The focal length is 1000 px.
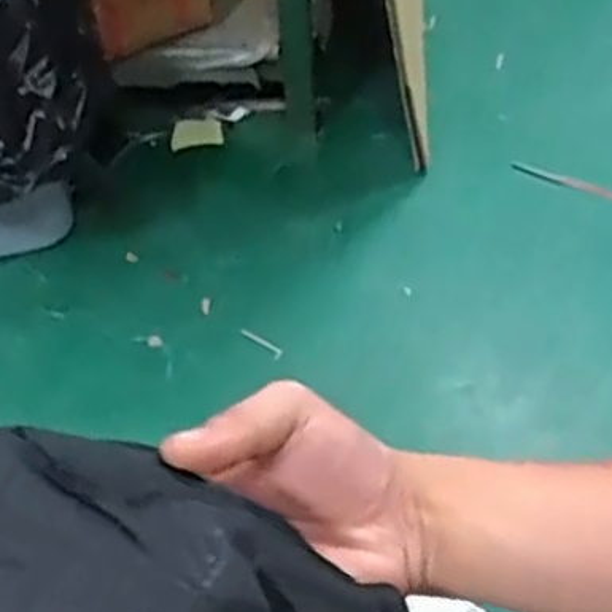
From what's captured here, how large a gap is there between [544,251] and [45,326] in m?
0.650

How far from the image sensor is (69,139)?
107.8 centimetres

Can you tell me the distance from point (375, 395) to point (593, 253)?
404mm

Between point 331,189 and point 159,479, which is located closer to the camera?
point 159,479

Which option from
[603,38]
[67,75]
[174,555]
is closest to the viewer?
[174,555]

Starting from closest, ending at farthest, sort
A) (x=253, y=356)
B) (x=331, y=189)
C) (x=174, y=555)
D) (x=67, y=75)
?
(x=174, y=555) → (x=67, y=75) → (x=253, y=356) → (x=331, y=189)

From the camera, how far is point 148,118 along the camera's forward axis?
4.568 ft

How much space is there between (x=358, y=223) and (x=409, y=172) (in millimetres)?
110

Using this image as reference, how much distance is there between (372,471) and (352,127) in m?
1.044

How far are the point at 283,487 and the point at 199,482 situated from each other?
48mm

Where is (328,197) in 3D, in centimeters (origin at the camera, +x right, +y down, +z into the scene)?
(3.0, -14.5, 133.2)

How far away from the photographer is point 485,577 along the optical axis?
414 mm

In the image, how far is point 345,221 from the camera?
130.8 centimetres

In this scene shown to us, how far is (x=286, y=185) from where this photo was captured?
135.1cm

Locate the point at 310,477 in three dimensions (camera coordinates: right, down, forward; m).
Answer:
(0.002, 0.068, 0.400)

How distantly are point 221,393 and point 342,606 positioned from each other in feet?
2.626

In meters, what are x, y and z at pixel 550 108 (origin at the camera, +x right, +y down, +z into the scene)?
(0.378, -0.304, 1.527)

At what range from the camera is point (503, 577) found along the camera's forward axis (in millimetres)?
414

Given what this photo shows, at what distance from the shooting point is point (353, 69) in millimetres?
1492

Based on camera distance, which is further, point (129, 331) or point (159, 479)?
point (129, 331)

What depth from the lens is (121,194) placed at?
4.382 feet

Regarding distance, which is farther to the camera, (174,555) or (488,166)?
(488,166)

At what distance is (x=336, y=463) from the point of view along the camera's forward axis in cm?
40.4
